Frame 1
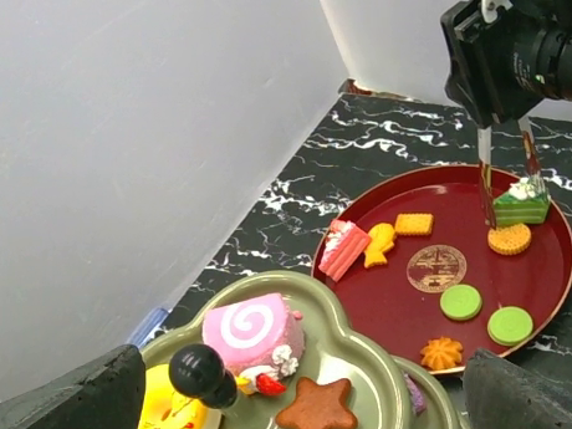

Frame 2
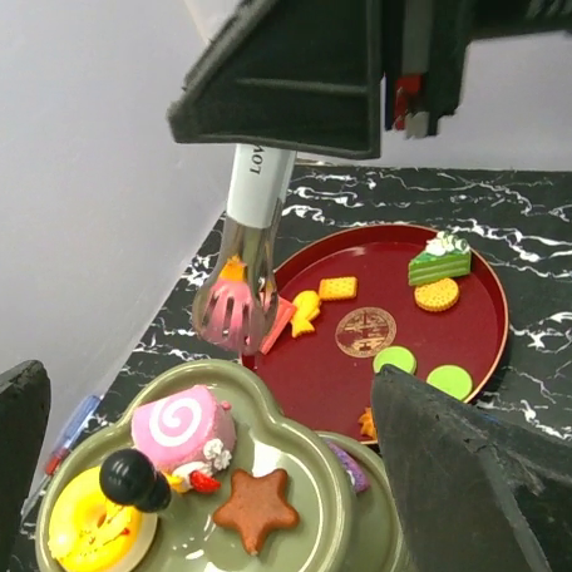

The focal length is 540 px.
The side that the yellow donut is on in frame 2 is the left.
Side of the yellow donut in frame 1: left.
